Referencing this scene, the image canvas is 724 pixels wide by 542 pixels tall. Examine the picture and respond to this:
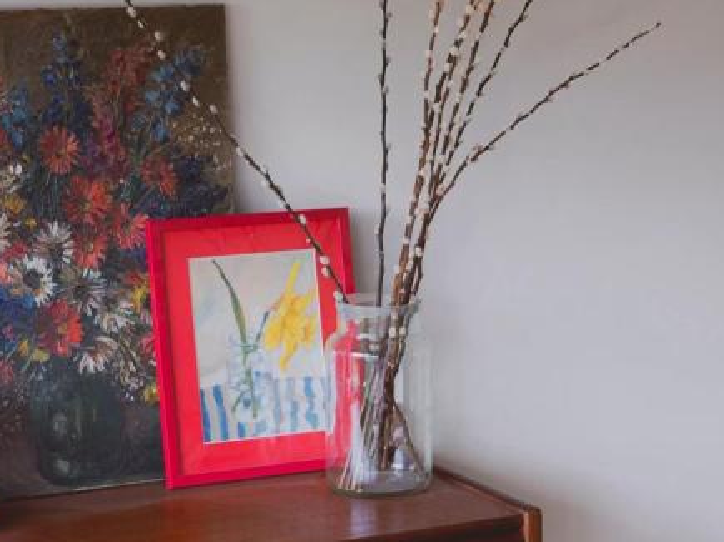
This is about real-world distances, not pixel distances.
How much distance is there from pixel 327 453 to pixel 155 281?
1.09 ft

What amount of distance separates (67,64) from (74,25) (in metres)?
0.05

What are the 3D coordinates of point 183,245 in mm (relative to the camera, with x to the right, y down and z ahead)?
(-244, -35, 2183)

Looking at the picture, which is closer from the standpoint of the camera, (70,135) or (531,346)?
(70,135)

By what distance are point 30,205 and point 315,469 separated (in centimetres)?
55

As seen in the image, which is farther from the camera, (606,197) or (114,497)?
(606,197)

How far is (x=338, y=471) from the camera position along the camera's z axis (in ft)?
7.10

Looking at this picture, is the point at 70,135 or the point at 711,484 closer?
the point at 70,135

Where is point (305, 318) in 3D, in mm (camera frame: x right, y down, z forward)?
(-81, 68, 2275)

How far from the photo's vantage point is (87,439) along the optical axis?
2.15 m

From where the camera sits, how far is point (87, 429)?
215cm

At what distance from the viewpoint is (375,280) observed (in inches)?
93.9

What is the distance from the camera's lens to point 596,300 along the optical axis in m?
2.59

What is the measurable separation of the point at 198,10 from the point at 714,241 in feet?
3.22

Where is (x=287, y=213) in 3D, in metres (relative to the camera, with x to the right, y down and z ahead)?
(-0.11, -0.08, 2.26)

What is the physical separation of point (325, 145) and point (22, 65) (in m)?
0.48

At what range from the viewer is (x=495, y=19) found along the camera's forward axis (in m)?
2.45

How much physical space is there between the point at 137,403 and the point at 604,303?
83 cm

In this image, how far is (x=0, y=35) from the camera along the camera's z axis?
6.85 ft

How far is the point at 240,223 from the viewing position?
7.28 ft

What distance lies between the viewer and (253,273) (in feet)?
7.33
